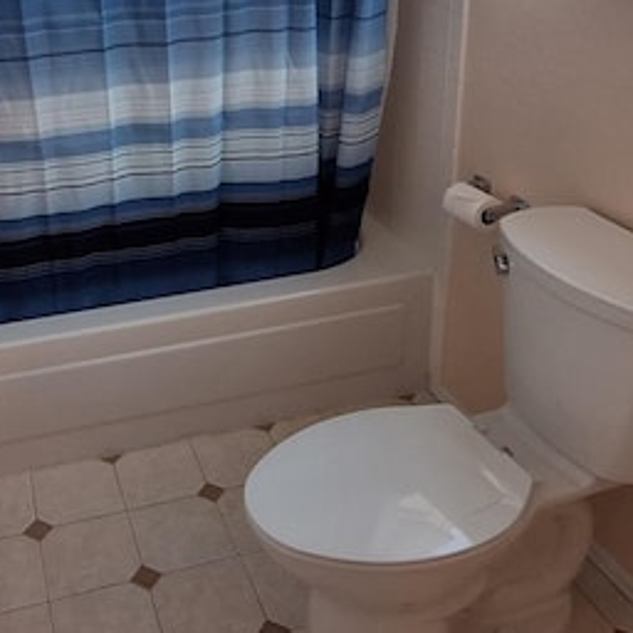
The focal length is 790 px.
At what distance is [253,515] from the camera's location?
4.38 feet

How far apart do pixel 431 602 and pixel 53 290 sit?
1039 mm

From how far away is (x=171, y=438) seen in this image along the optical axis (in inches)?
79.1

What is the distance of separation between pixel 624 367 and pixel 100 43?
1.14 meters

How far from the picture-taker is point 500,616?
1.63 metres

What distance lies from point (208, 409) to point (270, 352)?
210mm

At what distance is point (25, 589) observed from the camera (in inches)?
64.3

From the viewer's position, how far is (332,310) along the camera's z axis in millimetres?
2011

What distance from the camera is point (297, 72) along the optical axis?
1787mm

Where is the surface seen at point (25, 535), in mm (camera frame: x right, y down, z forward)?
(-645, 469, 1744)

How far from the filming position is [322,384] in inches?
83.0

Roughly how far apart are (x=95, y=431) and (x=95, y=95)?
2.65ft

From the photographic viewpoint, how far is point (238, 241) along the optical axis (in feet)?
6.51

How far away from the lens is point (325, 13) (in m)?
1.77

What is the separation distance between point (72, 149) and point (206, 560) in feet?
3.03

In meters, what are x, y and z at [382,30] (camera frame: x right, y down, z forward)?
(0.15, -0.67, 1.82)

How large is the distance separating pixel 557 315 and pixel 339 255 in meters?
0.78

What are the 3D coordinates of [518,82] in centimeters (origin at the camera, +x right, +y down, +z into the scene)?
(39, -47, 161)
